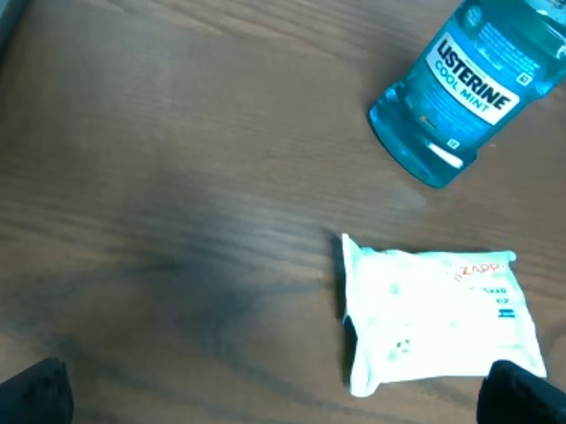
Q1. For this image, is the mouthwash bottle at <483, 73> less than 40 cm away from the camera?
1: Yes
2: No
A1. 1

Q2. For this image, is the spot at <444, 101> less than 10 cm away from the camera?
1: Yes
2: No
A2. 2

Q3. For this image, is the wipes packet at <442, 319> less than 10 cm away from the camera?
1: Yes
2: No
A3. 2

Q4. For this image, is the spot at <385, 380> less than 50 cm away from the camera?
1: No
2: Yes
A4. 2

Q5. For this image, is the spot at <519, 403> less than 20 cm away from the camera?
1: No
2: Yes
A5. 2

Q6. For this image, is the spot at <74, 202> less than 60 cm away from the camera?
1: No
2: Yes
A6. 2

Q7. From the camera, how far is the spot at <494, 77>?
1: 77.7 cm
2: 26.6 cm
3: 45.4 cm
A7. 2

